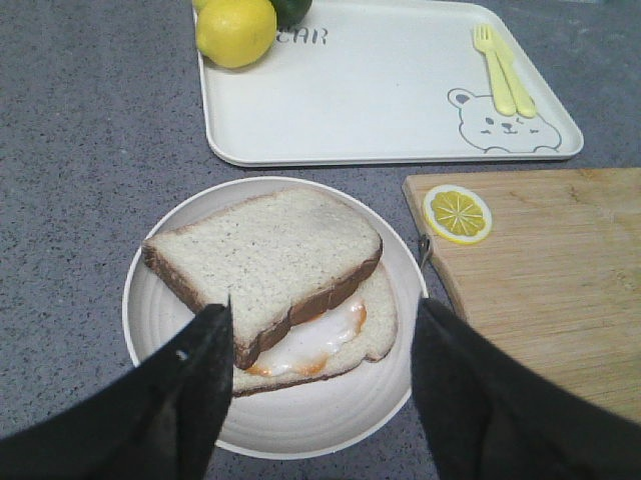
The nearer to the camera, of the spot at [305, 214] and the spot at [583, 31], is the spot at [305, 214].
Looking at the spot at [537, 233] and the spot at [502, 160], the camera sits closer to the spot at [537, 233].
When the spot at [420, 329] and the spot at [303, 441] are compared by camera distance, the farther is the spot at [303, 441].
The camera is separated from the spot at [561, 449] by 6.3 cm.
